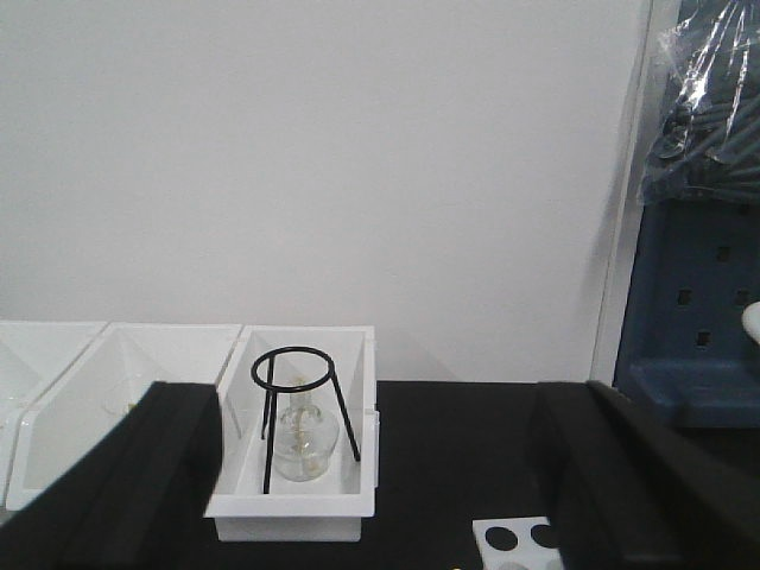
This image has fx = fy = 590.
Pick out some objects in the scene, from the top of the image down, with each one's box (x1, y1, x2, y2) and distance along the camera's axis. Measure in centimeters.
clear plastic bag: [640, 0, 760, 204], 59.0 cm
blue plastic bin: [615, 200, 760, 428], 74.6 cm
white plastic bin: [0, 321, 106, 506], 71.5 cm
white plastic bin: [6, 323, 242, 511], 68.2 cm
white plastic bin: [205, 327, 379, 542], 50.4 cm
clear glass flask: [273, 392, 338, 482], 60.3 cm
white block with holes: [473, 517, 563, 570], 42.9 cm

